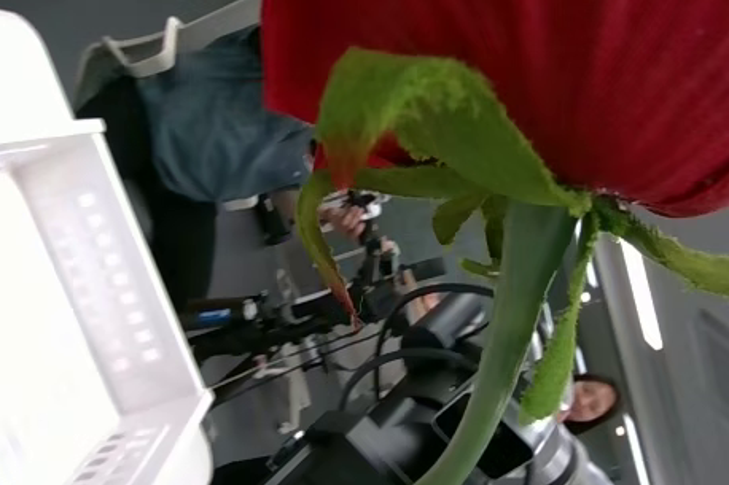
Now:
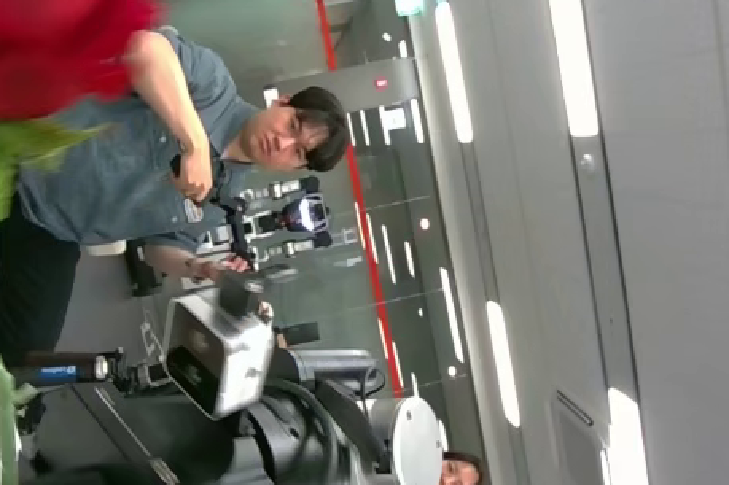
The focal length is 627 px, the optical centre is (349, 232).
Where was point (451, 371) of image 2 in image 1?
[584, 297]
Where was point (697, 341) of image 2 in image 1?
out of view
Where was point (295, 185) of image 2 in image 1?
hidden
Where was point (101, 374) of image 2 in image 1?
[249, 315]
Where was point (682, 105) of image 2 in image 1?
out of view
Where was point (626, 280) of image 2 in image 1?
out of view
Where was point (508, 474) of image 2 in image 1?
[652, 398]
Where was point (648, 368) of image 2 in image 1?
out of view
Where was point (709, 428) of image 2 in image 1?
out of view
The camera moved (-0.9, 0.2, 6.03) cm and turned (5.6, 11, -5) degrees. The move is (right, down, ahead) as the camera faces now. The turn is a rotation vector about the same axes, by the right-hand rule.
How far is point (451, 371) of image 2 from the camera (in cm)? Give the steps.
Same point in image 1: (584, 297)
Lens distortion: small
With the camera's turn undone = (584, 297) rotated by (-5.6, -11, 5) degrees = (448, 370)
Disparity in x = 448 - 451 = -3 px, too small to triangulate
Depth by eye ~ 530.3 cm
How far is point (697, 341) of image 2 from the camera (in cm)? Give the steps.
Same point in image 1: out of view, so can't triangulate
Depth by eye ~ 281.7 cm
